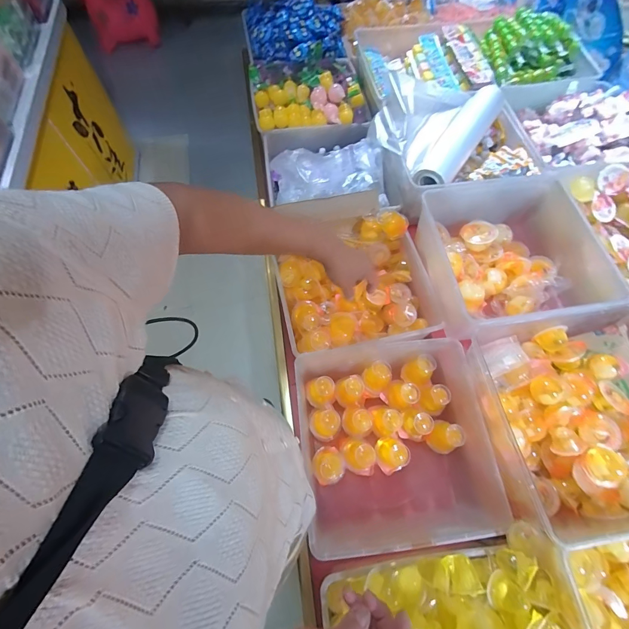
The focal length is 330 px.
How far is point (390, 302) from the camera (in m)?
0.64
